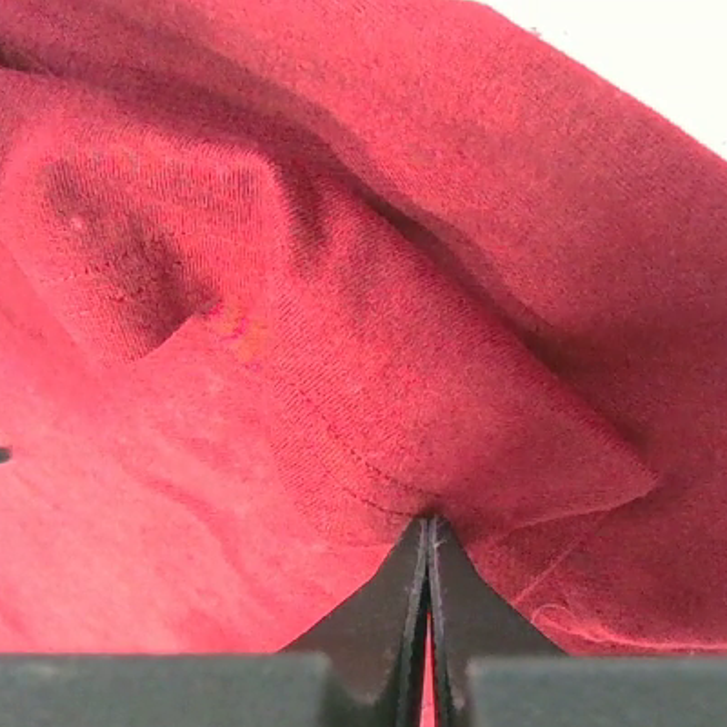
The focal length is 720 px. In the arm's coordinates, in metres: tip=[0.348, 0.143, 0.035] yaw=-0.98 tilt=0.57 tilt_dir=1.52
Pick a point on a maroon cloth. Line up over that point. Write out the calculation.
Maroon cloth: pixel (328, 269)
Going straight down, the gripper lands at: (463, 492)
Gap right in the picture ~ -0.016 m
Gap up in the picture ~ 0.055 m
Picture right, in the arm's axes = (cos(yaw), sin(yaw)) = (cos(-0.98), sin(-0.98)) = (0.557, -0.830)
Picture up, in the arm's axes = (-sin(yaw), cos(yaw)) = (0.830, 0.557)
Move = gap right * picture right + gap up * picture up = -0.016 * (0.557, -0.830) + 0.055 * (0.830, 0.557) = (0.037, 0.044) m
Goal = tip + move = (0.348, 0.143) + (0.037, 0.044) = (0.385, 0.187) m
Length of the move = sqrt(0.037**2 + 0.044**2) = 0.057 m
Lined up before the move (within 0.02 m)? 0.057 >= 0.02, so no
